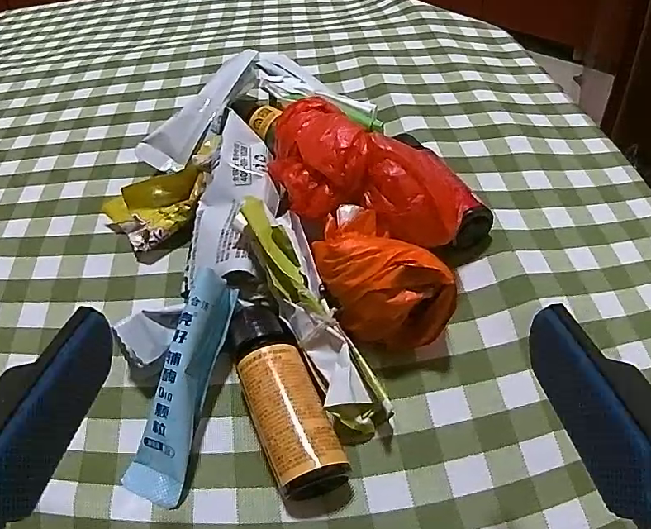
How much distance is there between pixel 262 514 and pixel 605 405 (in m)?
0.116

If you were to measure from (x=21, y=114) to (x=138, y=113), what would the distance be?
0.099 m

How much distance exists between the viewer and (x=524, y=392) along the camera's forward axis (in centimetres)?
17.9

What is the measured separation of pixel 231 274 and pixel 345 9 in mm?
368

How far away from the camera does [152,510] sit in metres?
0.151

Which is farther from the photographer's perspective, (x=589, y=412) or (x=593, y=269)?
(x=593, y=269)

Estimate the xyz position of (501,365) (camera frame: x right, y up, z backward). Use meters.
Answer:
(0.067, -0.041, -0.188)

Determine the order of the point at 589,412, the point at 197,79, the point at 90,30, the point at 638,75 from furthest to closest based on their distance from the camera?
1. the point at 638,75
2. the point at 90,30
3. the point at 197,79
4. the point at 589,412

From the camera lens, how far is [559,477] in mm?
156

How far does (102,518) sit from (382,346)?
0.398 ft

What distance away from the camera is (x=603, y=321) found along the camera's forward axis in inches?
7.64

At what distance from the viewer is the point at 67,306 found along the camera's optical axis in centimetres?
20.5

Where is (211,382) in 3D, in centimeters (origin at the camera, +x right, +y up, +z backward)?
(-4.2, -4.5, -18.4)

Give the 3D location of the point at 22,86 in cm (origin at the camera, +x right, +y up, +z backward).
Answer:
(-24.3, 13.2, -33.7)

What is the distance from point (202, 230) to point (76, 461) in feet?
0.353

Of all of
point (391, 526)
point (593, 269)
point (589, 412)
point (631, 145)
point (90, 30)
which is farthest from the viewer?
point (631, 145)

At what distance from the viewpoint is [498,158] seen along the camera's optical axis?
0.861 feet

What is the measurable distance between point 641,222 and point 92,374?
25.6 cm

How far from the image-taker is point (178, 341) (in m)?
0.168

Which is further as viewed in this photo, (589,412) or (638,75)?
(638,75)

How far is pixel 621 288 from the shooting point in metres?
0.205

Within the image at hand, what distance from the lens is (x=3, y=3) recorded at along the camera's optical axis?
3.326 feet
